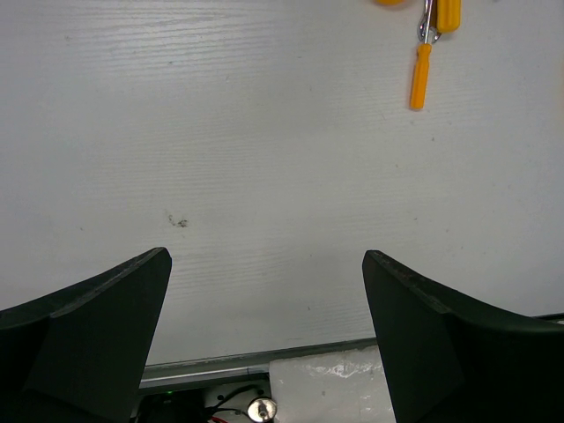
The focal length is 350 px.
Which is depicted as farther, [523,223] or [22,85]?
[523,223]

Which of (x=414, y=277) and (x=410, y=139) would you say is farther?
(x=410, y=139)

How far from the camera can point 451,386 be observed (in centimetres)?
7.5

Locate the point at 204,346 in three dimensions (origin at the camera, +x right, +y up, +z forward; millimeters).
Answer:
(-71, -124, 329)

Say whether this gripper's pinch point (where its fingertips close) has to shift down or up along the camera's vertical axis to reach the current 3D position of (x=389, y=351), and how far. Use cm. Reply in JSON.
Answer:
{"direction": "down", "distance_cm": 2.8}

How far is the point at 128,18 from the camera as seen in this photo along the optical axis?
0.26 meters

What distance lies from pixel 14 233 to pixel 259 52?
0.824 ft

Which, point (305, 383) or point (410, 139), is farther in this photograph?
point (305, 383)

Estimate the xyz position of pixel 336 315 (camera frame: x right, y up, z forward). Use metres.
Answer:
(0.056, -0.095, 0.335)

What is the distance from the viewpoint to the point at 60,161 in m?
0.28

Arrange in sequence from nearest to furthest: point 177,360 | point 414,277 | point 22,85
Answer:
1. point 414,277
2. point 22,85
3. point 177,360

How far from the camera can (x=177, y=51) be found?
26.4 cm

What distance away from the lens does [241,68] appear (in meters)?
0.27

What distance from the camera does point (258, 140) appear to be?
0.29 meters

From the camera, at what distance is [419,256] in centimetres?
32.9

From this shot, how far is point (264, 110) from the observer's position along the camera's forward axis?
28.1 cm

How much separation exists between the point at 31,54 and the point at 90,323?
262mm

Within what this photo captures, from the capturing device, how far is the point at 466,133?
0.30m

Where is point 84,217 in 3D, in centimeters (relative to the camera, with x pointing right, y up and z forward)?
(-16.3, 0.0, 28.7)

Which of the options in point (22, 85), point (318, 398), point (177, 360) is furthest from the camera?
point (318, 398)

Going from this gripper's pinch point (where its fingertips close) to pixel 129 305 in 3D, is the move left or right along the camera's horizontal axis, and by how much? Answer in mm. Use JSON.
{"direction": "left", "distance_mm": 43}

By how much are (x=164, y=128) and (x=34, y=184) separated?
115 mm

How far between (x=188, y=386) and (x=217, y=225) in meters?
0.17

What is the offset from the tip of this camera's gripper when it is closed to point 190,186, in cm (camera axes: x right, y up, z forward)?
(-6.8, 4.3, 14.1)

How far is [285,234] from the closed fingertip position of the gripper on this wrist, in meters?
0.16

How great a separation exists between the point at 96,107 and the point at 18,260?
0.15 m

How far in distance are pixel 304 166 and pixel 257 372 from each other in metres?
0.21
